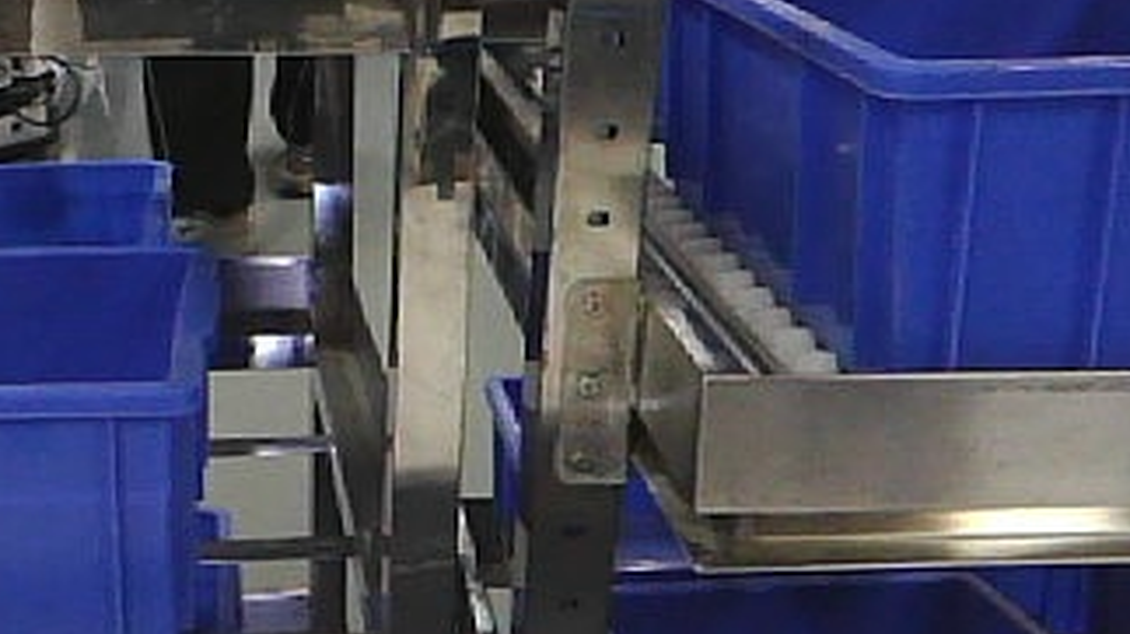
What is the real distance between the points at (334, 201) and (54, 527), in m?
0.85
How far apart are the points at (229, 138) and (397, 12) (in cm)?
221.7
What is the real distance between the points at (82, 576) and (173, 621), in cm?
5.7
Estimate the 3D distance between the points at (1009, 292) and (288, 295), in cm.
95.6
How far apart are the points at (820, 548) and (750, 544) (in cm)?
3.5
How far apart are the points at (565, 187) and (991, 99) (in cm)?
21.3
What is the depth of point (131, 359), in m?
1.25
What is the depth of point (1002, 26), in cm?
123.1
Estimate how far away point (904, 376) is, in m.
0.82
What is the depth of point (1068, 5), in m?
1.23
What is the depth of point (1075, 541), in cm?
85.9
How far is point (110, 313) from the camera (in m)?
1.24
